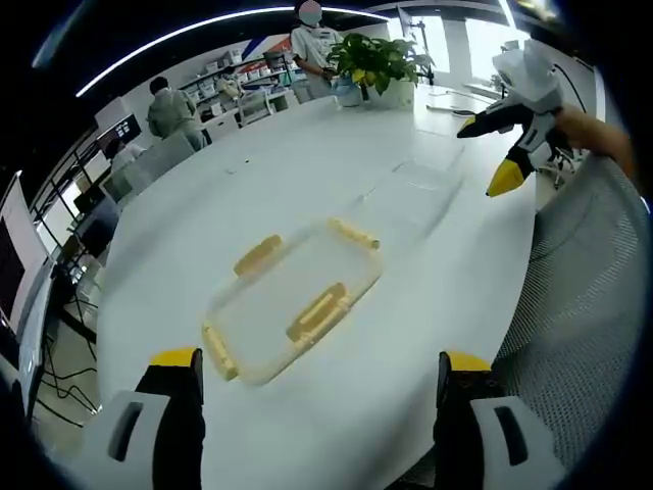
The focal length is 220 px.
[INFO] the surface at (141, 222) camera range: 46.2 centimetres
[INFO] the surface at (456, 210) depth estimate: 23.7 centimetres
[INFO] distance from camera to the surface at (403, 128): 47.4 centimetres
[INFO] measured depth of the surface at (234, 90): 347.7 centimetres
[INFO] the surface at (141, 222)–the surface at (378, 98) distance: 90.5 centimetres
[INFO] the surface at (407, 216) camera range: 24.6 centimetres
[INFO] estimated depth of the surface at (378, 98): 64.0 centimetres
[INFO] camera depth of the surface at (204, 248): 28.9 centimetres
